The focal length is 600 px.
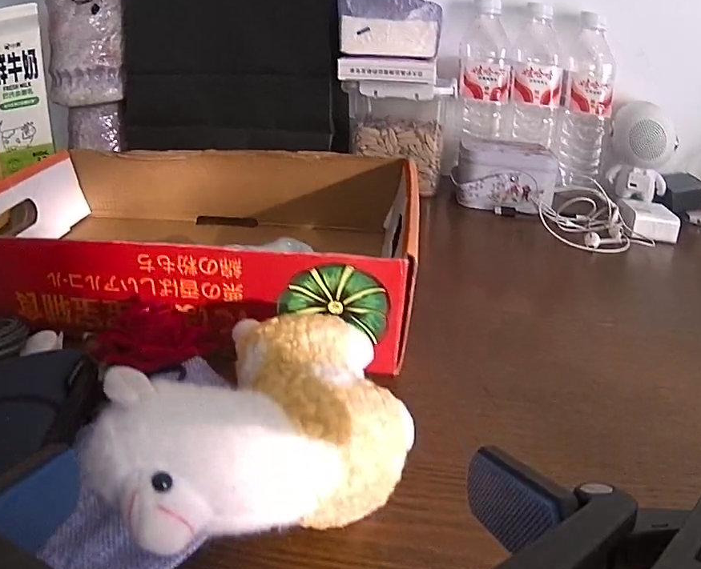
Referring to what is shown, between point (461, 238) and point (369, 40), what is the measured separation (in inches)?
8.68

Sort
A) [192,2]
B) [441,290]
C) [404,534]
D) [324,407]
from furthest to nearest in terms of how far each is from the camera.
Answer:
[192,2] > [441,290] > [404,534] > [324,407]

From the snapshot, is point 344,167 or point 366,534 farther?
point 344,167

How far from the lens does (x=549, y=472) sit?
26.4 centimetres

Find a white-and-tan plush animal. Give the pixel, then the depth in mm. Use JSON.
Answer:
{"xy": [257, 454], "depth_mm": 187}

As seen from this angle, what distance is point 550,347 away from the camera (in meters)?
0.368

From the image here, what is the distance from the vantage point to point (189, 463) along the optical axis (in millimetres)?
178

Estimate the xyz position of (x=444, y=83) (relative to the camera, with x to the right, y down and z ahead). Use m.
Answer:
(0.103, -0.213, 0.607)

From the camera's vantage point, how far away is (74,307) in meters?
0.331

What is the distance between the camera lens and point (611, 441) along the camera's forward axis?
28.5 cm

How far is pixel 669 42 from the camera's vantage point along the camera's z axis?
0.626 metres

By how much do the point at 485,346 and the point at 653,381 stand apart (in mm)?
113

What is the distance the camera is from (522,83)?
0.640m

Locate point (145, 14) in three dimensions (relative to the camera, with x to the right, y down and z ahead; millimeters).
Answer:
(-232, -323, 622)

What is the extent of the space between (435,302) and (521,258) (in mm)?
128

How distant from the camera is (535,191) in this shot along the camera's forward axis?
607mm

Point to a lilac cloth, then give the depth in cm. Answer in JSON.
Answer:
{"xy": [113, 550], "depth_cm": 18.3}

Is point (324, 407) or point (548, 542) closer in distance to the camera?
point (548, 542)

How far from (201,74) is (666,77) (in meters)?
0.570
